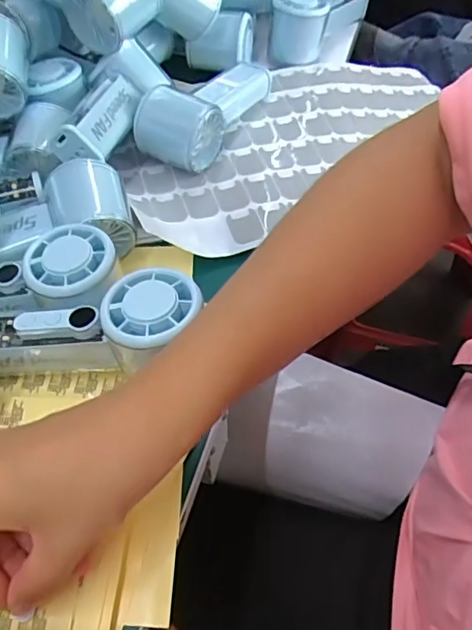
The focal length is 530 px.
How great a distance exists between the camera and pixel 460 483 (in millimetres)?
375

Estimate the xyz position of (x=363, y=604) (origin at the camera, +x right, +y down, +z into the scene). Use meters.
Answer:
(0.113, 0.257, 0.473)

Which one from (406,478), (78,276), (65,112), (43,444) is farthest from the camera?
(406,478)

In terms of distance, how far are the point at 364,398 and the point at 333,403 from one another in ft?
0.091

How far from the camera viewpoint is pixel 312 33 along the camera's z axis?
0.551 meters

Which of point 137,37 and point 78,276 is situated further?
point 137,37

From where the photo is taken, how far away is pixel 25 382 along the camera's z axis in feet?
1.072

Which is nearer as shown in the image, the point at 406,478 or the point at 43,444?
the point at 43,444

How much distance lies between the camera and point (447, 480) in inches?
15.31

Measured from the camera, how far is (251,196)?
0.435 m

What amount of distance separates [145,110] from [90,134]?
0.071 m

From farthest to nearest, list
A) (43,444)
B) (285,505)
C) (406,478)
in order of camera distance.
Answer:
1. (285,505)
2. (406,478)
3. (43,444)

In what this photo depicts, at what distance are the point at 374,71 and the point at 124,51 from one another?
274mm

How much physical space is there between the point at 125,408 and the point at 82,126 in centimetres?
24.5

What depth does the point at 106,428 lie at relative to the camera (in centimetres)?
22.0

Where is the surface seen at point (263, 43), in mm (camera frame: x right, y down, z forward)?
(31, -316, 629)

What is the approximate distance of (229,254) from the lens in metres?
0.405

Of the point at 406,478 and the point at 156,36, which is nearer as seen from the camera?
the point at 406,478

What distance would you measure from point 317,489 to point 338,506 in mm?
32

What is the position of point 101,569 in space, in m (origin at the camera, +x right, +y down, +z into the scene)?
(-0.068, 0.129, 0.264)

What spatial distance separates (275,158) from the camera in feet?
1.526

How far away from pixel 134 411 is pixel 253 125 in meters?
0.352

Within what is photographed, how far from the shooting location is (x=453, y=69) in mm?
761
